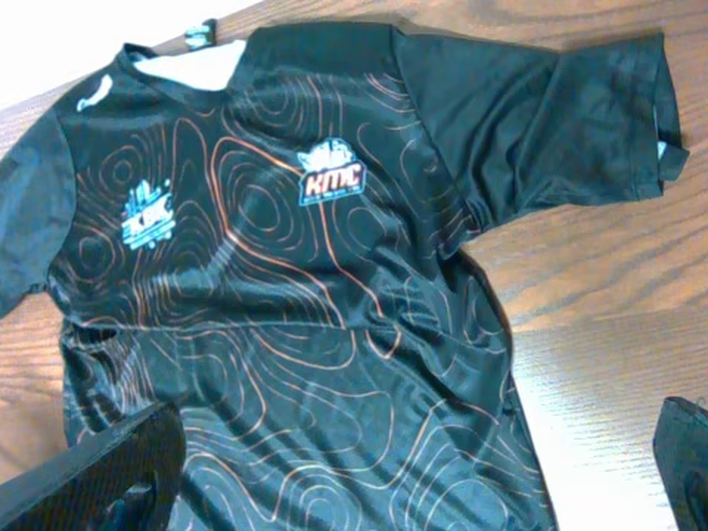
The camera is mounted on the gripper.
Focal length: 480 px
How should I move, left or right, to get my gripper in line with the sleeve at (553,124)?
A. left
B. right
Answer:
B.
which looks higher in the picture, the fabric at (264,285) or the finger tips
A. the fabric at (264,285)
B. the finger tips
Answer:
A.
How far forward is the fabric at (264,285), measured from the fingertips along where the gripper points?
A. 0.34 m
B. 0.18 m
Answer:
A.
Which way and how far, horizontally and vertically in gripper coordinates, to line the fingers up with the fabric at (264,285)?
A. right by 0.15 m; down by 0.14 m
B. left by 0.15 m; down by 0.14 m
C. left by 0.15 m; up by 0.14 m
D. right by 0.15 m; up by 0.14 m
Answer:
B.
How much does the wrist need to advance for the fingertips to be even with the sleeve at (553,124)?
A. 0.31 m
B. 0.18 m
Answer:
A.
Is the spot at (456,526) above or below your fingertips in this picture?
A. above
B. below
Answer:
B.
